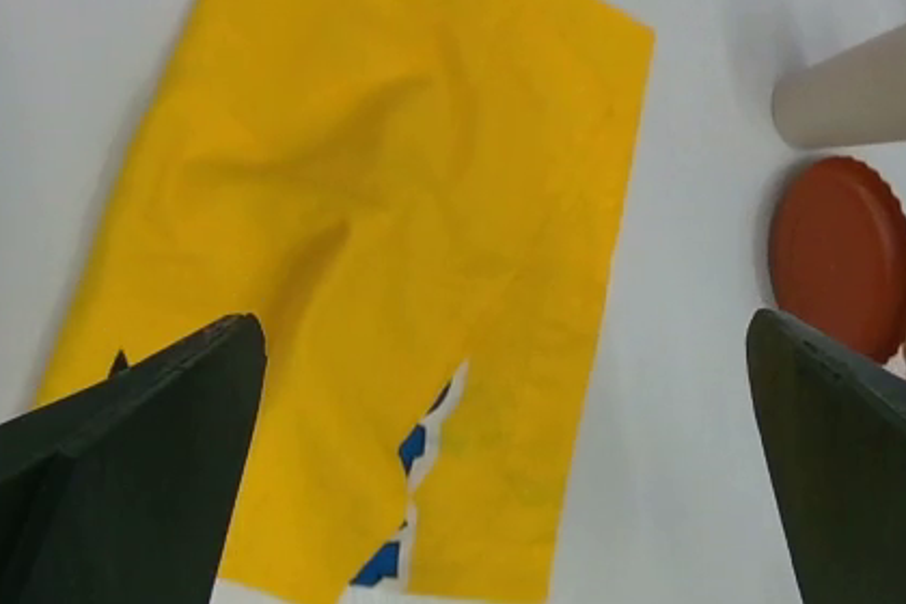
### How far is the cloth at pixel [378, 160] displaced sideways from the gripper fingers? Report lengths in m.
Left by 0.070 metres

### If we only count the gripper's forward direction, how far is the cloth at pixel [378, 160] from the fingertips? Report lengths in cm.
24.9 centimetres

